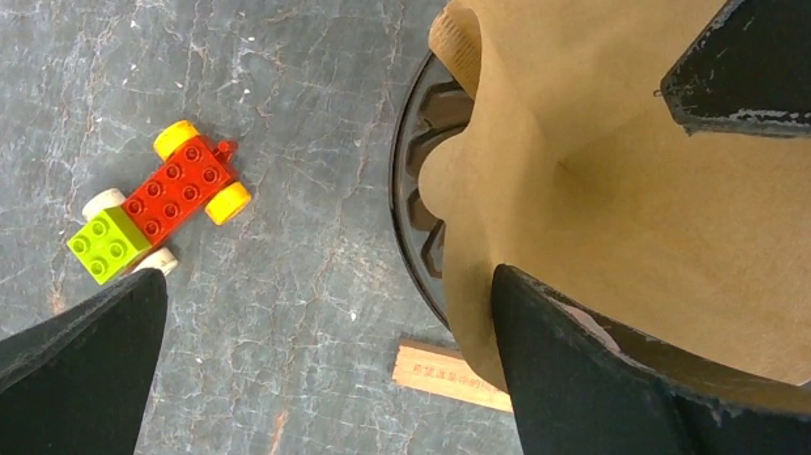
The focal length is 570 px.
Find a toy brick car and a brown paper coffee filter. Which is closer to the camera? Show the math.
Toy brick car: pixel (134, 222), depth ~ 33.2 cm
Brown paper coffee filter: pixel (704, 233), depth ~ 14.7 cm
Depths: 14.7 < 33.2
Answer: brown paper coffee filter
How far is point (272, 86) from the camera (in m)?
0.34
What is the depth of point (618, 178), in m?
0.16
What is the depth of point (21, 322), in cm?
38.6
